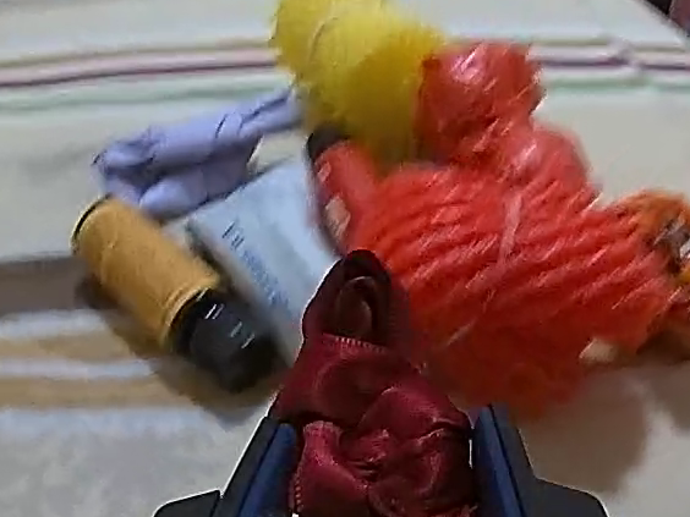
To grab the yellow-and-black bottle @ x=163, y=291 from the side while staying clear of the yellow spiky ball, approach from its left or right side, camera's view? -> Left.
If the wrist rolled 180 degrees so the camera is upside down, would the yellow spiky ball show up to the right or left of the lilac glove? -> Left.
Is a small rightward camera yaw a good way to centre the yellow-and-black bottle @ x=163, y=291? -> No.
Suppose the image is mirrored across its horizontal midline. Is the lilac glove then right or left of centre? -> Left.
